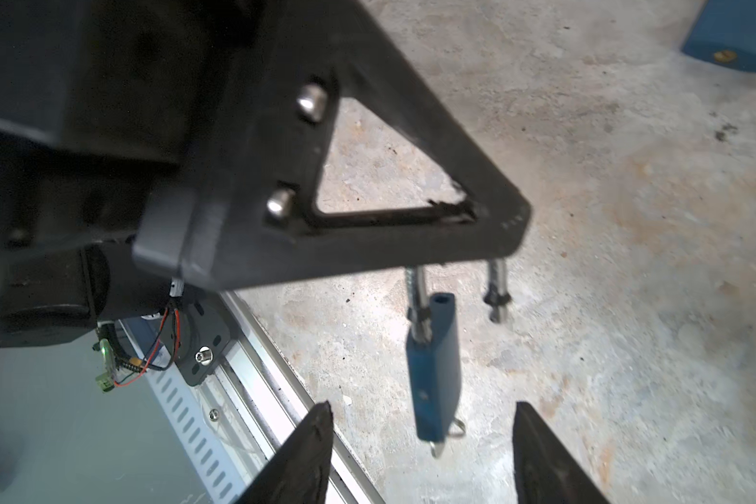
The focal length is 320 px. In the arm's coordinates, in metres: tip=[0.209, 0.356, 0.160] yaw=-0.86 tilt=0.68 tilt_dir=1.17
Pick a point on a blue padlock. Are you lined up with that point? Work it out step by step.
Blue padlock: pixel (434, 366)
Going straight down, the gripper lands at: (425, 406)
Error right in the picture ≈ 0.005 m
Error up in the picture ≈ 0.013 m
Picture right, in the arm's axes = (cos(yaw), sin(yaw)) = (cos(-0.86), sin(-0.86)) = (0.652, -0.758)
Picture up, in the arm's axes = (-sin(yaw), cos(yaw)) = (0.758, 0.652)
Move = error right × picture right + error up × picture up = 0.005 × (0.652, -0.758) + 0.013 × (0.758, 0.652) = (0.013, 0.005) m
Goal = tip + move = (0.209, 0.356) + (0.013, 0.005) = (0.222, 0.361) m
Distance to move = √(0.013² + 0.005²) = 0.014 m
Lined up (within 0.02 m)? 0.014 < 0.02, so yes
